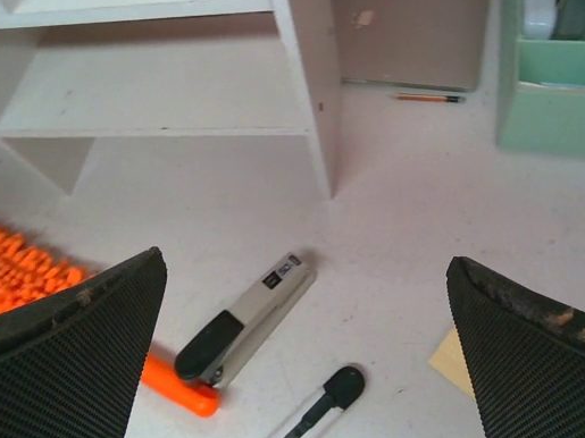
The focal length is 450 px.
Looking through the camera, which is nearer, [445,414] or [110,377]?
[110,377]

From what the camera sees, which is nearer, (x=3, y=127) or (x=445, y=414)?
(x=445, y=414)

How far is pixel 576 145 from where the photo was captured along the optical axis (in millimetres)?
426

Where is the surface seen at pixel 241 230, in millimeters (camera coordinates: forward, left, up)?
(482, 54, -13)

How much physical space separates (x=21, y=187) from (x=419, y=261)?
49.2cm

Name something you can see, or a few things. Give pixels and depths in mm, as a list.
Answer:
- bookshelf (302, 70): 317 mm

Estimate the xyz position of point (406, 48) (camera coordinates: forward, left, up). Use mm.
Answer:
(544, -140, 211)

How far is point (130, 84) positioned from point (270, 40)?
143 millimetres

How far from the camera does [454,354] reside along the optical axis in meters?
0.381

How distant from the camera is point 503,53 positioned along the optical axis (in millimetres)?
484

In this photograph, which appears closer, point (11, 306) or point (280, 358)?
point (280, 358)

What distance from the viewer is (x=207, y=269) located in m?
0.469

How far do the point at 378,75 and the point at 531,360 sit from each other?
0.487 meters

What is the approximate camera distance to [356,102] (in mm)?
531

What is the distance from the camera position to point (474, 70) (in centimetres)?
50.8

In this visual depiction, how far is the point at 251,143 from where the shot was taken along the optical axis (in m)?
0.534

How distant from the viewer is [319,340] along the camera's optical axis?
0.412m

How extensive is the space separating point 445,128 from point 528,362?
436mm
